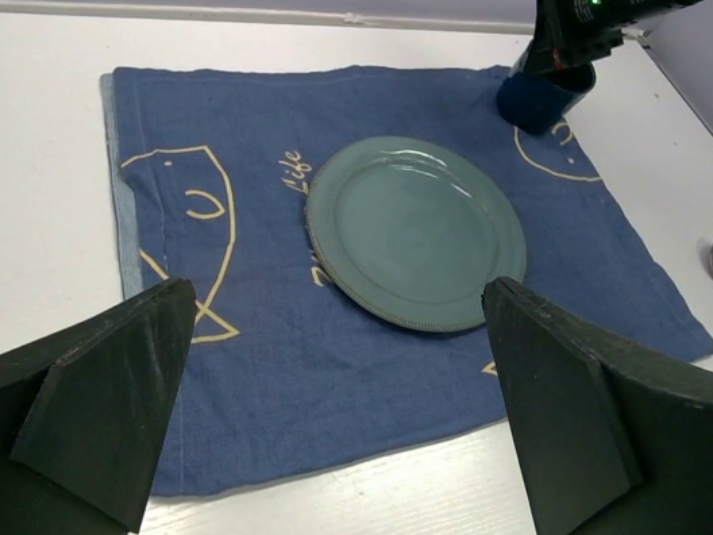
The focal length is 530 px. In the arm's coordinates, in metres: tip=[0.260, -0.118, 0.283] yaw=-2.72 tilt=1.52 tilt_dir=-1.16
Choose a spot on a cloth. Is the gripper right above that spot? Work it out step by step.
Cloth: at (300, 384)
Where the gripper would land: (258, 472)
Offset right in the image ~ 0.024 m
Offset up in the image ~ 0.064 m
Image right, in the arm's axes = (cos(yaw), sin(yaw)) = (cos(-2.72), sin(-2.72)) = (-0.912, -0.409)
Image up, in the arm's axes = (-sin(yaw), cos(yaw)) = (0.409, -0.912)
Move = offset right * image right + offset up * image up = 0.024 * (-0.912, -0.409) + 0.064 * (0.409, -0.912) = (0.004, -0.068) m
Goal = tip + move = (0.260, -0.118) + (0.004, -0.068) = (0.264, -0.186) m
Distance to move = sqrt(0.004**2 + (-0.068)**2) = 0.068 m
Lined up (within 0.02 m)? 0.068 >= 0.02, so no
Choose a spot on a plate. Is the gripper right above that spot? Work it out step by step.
Plate: at (412, 228)
Where the gripper would land: (258, 472)
Offset right in the image ~ 0.122 m
Offset up in the image ~ 0.224 m
Image right, in the arm's axes = (cos(yaw), sin(yaw)) = (cos(-2.72), sin(-2.72)) = (-0.912, -0.409)
Image up, in the arm's axes = (-sin(yaw), cos(yaw)) = (0.409, -0.912)
Move = offset right * image right + offset up * image up = 0.122 * (-0.912, -0.409) + 0.224 * (0.409, -0.912) = (-0.020, -0.254) m
Goal = tip + move = (0.260, -0.118) + (-0.020, -0.254) = (0.240, -0.372) m
Distance to move = sqrt((-0.020)**2 + (-0.254)**2) = 0.255 m
Lined up (within 0.02 m)? 0.255 >= 0.02, so no
